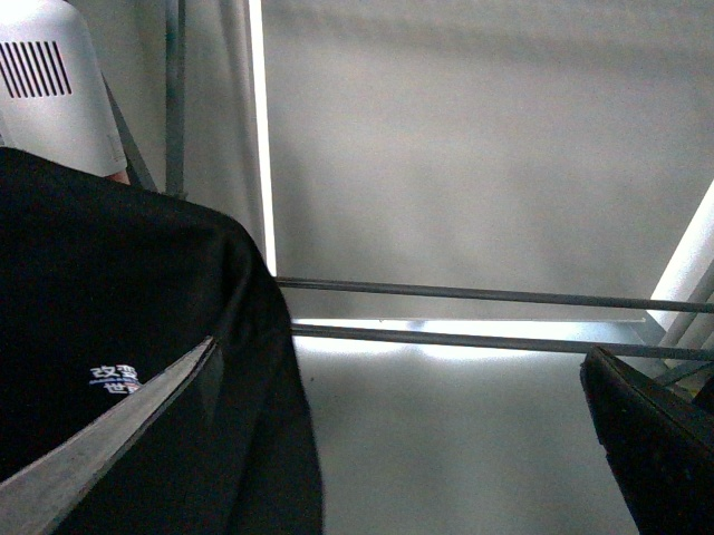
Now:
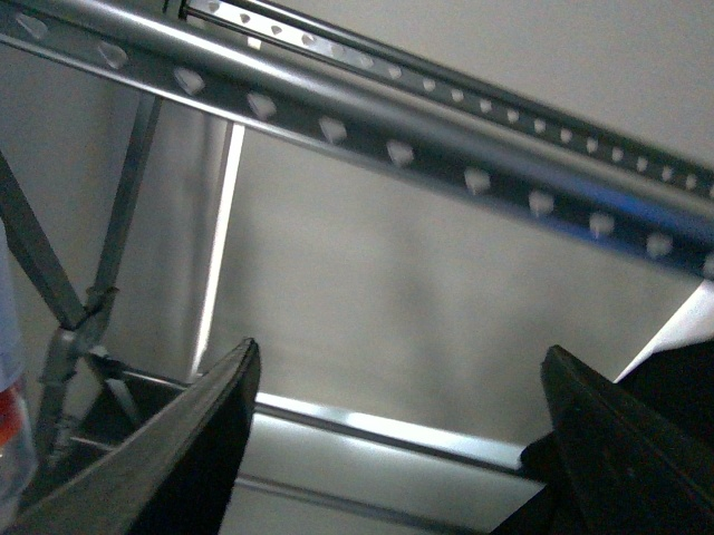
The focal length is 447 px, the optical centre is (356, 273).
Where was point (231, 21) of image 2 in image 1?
out of view
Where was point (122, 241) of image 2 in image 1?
[181, 141]
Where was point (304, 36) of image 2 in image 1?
out of view
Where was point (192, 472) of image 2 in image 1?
on the gripper
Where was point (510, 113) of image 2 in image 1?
out of view
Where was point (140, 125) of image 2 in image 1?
[173, 26]
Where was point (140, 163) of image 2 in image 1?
[181, 61]
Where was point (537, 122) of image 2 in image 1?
out of view
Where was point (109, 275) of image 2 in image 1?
[177, 176]
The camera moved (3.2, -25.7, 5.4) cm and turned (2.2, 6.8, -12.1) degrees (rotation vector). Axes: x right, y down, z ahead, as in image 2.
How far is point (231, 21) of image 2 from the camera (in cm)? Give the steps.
Match in image 1: out of view, so can't triangulate
Depth by eye: about 75.9 cm
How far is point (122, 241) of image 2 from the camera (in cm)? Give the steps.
Match in image 1: (181, 141)
Lens distortion: small
Without the rotation = (181, 141) rotated by (-2.2, -6.8, 12.1) degrees = (151, 112)
Shift in y = 112 - 241 = -129 px
Pixels from centre = 112 - 273 = -161 px
Depth = (focal length * move down - pixels from centre * move ahead) / shift = (447 * (-25.7) - (-161) * 5.4) / (-129) = (-11487.9 - (-869.4)) / (-129) = -10618.5 / (-129) = 82.3 cm
